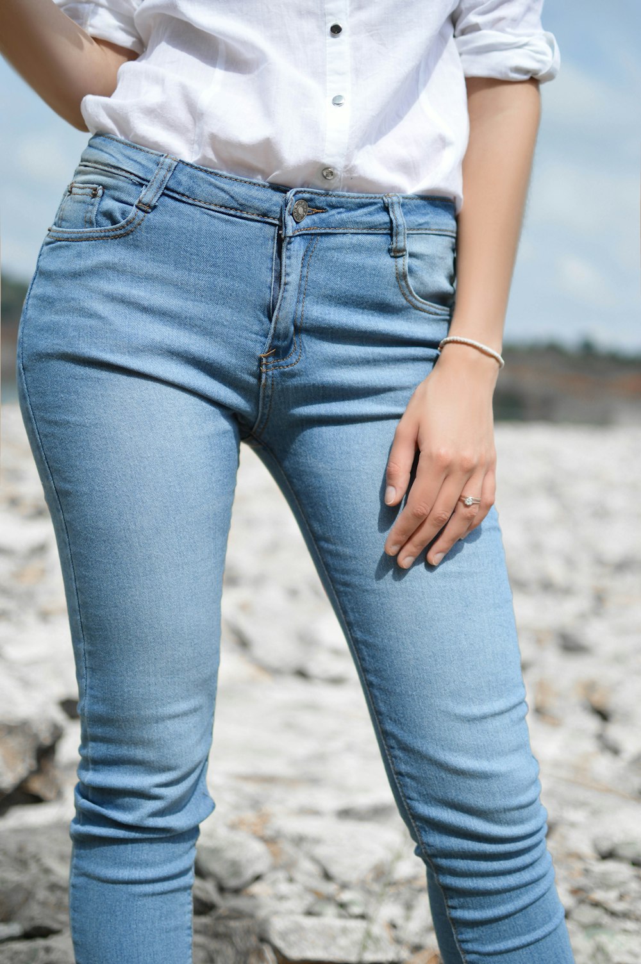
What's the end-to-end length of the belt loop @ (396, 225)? approximately 5.4 centimeters
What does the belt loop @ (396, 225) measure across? approximately 1.2 centimeters
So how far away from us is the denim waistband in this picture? approximately 105.9 centimeters
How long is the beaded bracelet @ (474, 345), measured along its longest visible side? approximately 5.7 centimeters
